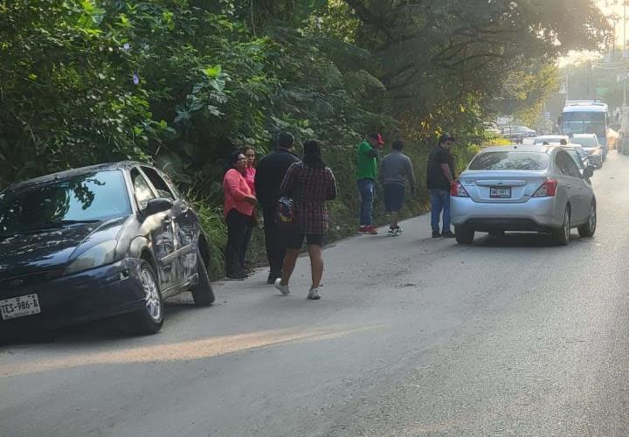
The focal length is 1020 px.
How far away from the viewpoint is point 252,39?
18891 mm

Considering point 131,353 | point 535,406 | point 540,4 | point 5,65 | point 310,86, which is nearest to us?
point 535,406

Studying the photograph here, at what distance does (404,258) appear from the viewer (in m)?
15.2

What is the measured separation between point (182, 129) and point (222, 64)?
1.35 metres

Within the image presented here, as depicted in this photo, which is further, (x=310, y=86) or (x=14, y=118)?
(x=310, y=86)

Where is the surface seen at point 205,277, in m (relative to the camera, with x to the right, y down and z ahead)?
(-1.17, 0.64, 11.05)

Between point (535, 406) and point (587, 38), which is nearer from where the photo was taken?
point (535, 406)

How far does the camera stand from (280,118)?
63.1 feet

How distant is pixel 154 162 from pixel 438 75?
44.4 feet

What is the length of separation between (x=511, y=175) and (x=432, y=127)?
1659cm

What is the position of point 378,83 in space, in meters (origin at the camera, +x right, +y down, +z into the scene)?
(1.48, -3.10, 23.52)

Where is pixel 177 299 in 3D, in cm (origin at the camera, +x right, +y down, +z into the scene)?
(-160, 94, 1196)

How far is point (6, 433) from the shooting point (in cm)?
619

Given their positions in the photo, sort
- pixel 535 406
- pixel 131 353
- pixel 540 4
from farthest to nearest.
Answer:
1. pixel 540 4
2. pixel 131 353
3. pixel 535 406

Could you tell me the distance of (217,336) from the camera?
916cm

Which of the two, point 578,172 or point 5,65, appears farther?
point 578,172

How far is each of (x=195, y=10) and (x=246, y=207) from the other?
619 centimetres

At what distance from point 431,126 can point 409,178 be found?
13547 mm

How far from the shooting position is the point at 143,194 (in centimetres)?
1031

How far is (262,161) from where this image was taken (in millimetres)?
12711

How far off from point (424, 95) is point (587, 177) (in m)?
9.42

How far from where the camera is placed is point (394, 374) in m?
7.34

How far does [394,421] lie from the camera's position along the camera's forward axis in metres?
6.06
